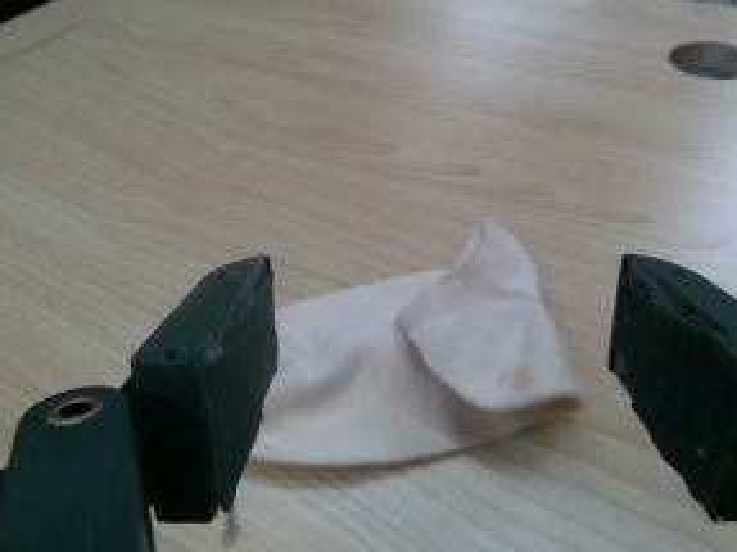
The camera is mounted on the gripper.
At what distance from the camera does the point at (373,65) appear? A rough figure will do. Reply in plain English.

Around 37 centimeters.

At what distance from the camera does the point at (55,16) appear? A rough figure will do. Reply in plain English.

Around 50 centimeters.

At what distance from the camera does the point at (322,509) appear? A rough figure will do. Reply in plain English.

Around 18 centimeters.

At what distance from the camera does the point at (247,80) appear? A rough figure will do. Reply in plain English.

Around 38 centimeters.

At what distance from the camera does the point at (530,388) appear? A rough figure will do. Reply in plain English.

Around 18 centimeters.

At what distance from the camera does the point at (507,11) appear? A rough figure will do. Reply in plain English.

Around 41 centimeters.

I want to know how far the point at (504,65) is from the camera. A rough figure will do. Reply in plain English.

35 centimeters from the camera.

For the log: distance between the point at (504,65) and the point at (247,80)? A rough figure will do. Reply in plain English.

About 17 centimeters.

